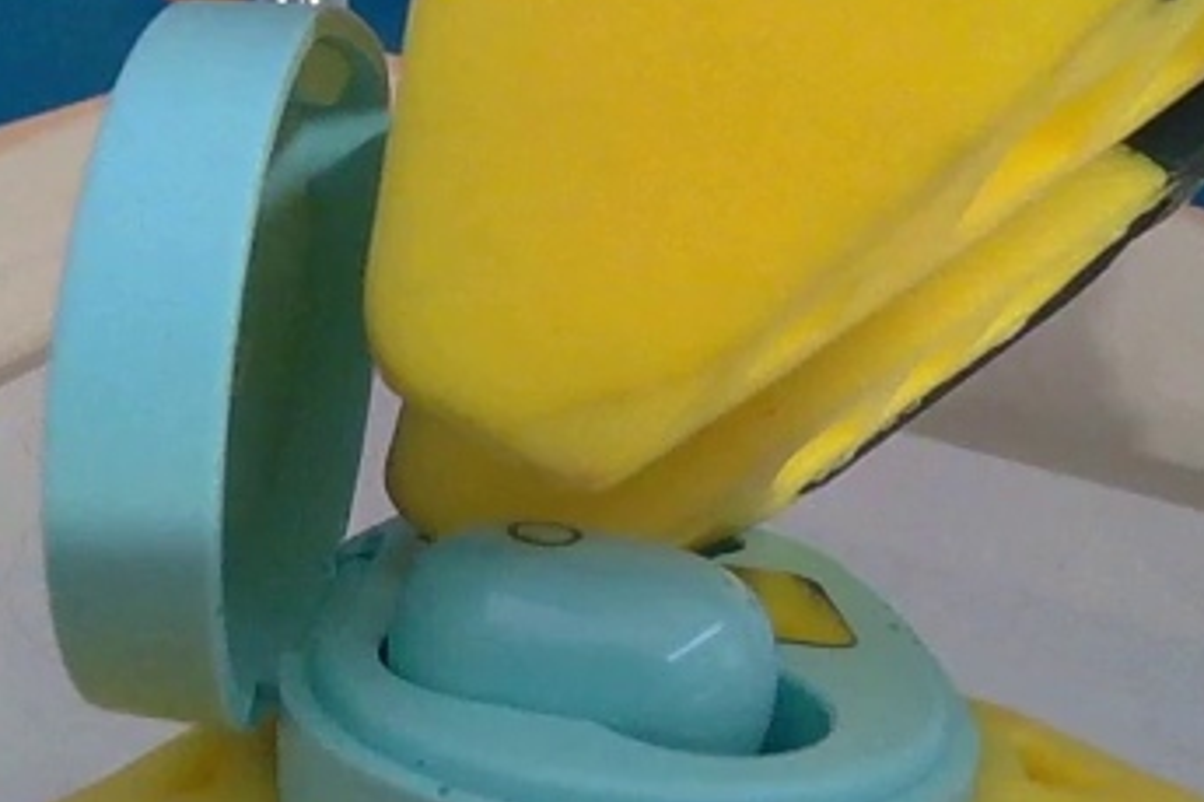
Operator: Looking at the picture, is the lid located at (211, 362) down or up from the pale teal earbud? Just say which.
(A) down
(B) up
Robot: B
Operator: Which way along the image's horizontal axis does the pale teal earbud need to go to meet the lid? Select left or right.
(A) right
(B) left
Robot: B
